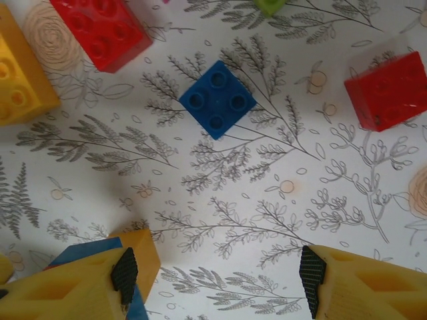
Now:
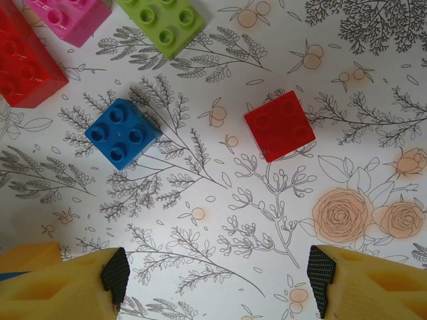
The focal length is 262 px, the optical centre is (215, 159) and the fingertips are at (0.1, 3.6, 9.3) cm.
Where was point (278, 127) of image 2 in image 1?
[398, 93]
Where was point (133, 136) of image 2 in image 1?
[235, 102]
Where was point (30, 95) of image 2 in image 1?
[118, 58]
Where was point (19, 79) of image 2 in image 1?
[110, 38]
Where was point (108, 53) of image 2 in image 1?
[198, 9]
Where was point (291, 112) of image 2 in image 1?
[414, 76]
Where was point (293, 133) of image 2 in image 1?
[414, 100]
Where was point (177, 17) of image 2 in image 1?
out of view
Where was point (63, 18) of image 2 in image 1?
out of view
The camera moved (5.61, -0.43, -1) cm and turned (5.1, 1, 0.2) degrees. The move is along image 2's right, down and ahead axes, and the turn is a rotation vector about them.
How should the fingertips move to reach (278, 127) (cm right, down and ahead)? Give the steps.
In image 1: (398, 93)
Lens distortion: small
Without the rotation = (398, 93) rotated by (-5.1, -1, -0.2) degrees = (388, 117)
Shift in x = 388 - 278 = 110 px
Pixels from centre = 388 - 215 = 173 px
Depth = (focal length * move right - pixels from centre * move ahead) / shift = (262 * 5.61 - 173 * (-1)) / 110 = (1469.82 - (-173)) / 110 = 1642.82 / 110 = 14.9 cm
Right of the camera = (x - centre x) * depth / focal length = (278 - 215) * 14.9 / 262 = 3.6 cm
Down from the camera = (y - centre y) * depth / focal length = (127 - 159) * 14.9 / 262 = -1.8 cm
Offset = (right, down, depth) - fingertips = (3.6, -1.8, 14.9) - (0.1, 3.6, 9.3) = (3.5, -5.4, 5.6) cm
Between the fingers? no
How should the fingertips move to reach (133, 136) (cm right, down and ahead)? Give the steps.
In image 1: (235, 102)
Lens distortion: small
Without the rotation = (235, 102) rotated by (-5.1, -1, -0.2) degrees = (230, 126)
Shift in x = 230 - 133 = 97 px
Pixels from centre = 230 - 215 = 15 px
Depth = (focal length * move right - pixels from centre * move ahead) / shift = (262 * 5.61 - 15 * (-1)) / 97 = (1469.82 - (-15)) / 97 = 1484.82 / 97 = 15.3 cm
Right of the camera = (x - centre x) * depth / focal length = (133 - 215) * 15.3 / 262 = -4.8 cm
Down from the camera = (y - centre y) * depth / focal length = (136 - 159) * 15.3 / 262 = -1.3 cm
Offset = (right, down, depth) - fingertips = (-4.8, -1.3, 15.3) - (0.1, 3.6, 9.3) = (-4.9, -4.9, 6.0) cm
Between the fingers? no
